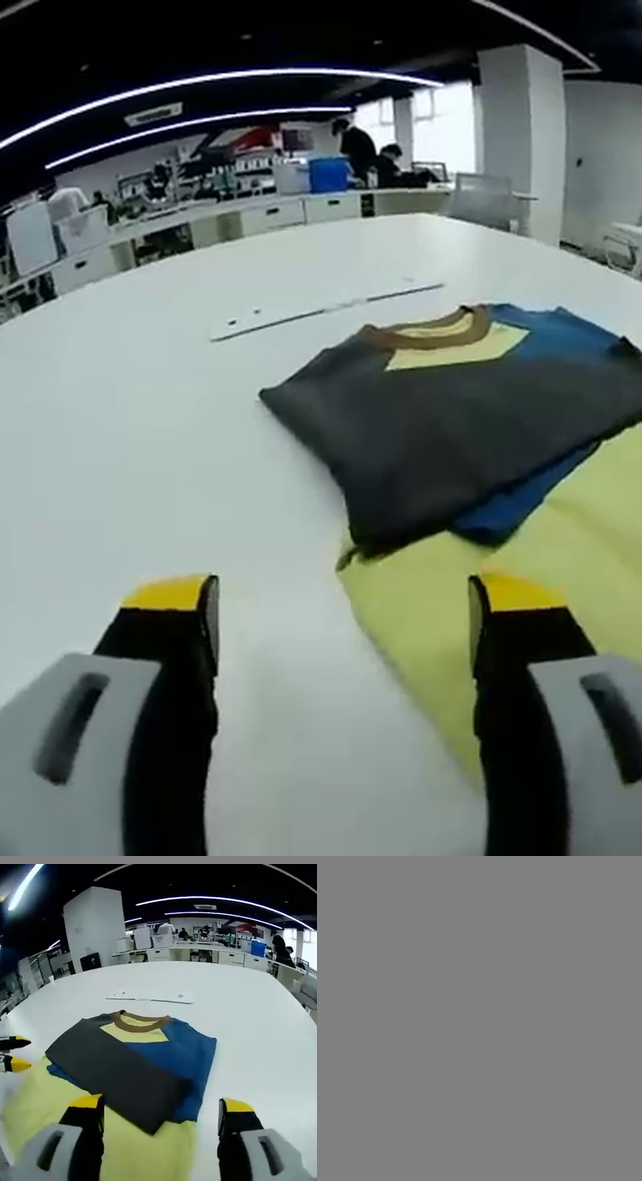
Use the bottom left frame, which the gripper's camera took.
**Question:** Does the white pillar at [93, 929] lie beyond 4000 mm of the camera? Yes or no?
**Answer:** No.

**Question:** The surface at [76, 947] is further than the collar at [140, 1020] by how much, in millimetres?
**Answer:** 2049

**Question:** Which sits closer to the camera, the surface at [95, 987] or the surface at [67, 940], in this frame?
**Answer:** surface at [95, 987]

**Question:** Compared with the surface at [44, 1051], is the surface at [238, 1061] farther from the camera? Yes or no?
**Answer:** No.

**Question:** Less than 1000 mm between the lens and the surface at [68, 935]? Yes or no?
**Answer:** No.

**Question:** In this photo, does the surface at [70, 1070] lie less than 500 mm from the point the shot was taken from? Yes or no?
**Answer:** Yes.

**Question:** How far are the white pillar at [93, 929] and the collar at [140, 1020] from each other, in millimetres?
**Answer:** 3085

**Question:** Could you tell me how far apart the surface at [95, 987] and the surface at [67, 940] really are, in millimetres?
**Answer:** 3074

